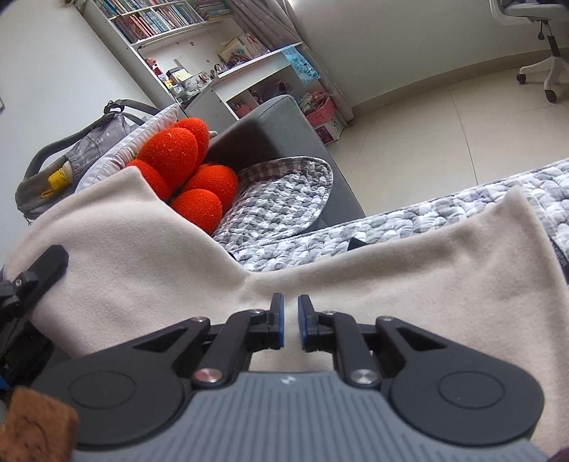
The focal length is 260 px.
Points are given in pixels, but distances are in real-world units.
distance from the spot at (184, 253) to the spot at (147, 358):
10.3 centimeters
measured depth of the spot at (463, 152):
84.0 centimeters
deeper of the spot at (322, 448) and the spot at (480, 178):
the spot at (480, 178)
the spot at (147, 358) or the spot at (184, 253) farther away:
the spot at (184, 253)
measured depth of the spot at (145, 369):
5.3 centimeters
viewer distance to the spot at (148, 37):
100.5 centimeters
